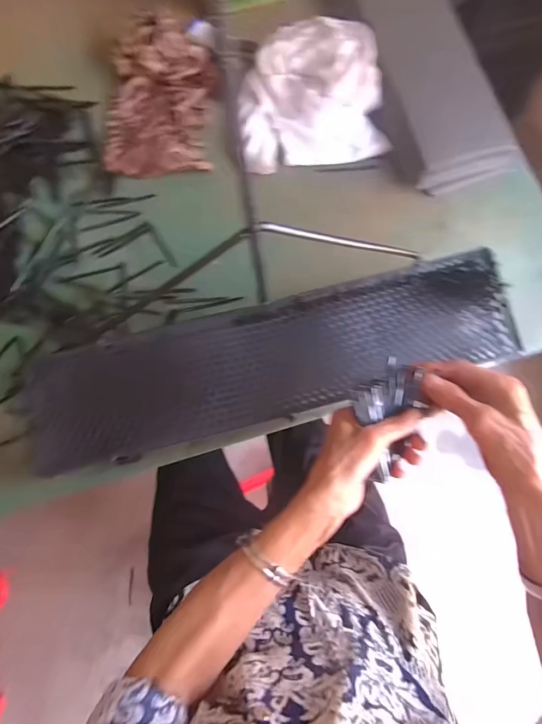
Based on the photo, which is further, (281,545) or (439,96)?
(439,96)

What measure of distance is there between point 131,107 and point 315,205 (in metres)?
0.359

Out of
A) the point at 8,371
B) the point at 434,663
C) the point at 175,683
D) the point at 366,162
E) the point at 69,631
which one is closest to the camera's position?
the point at 175,683

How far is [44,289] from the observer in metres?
0.527

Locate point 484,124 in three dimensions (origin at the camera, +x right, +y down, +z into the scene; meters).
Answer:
(0.362, -0.403, 0.585)

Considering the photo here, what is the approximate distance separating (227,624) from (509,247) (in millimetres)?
666

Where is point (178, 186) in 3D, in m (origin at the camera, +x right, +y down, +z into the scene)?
(-0.165, -0.312, 0.615)

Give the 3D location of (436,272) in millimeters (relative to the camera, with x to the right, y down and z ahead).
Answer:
(213, -115, 445)

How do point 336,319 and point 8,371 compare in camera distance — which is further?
point 8,371

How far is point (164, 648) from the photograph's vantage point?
29.9cm

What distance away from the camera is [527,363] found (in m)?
1.240

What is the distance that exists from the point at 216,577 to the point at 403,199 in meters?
0.577

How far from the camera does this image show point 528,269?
56.0 centimetres

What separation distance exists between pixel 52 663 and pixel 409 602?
3.444 feet

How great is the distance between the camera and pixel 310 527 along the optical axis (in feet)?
1.000

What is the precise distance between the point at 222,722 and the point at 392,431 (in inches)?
10.69

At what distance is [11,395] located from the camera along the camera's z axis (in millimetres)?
510

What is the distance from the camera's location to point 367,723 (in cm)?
25.1

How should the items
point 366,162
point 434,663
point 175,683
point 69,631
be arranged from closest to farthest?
point 175,683 → point 434,663 → point 366,162 → point 69,631

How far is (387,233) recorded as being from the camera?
0.557 metres

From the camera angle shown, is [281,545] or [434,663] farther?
[434,663]

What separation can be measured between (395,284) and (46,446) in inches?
20.76

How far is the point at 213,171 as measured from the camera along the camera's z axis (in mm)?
641
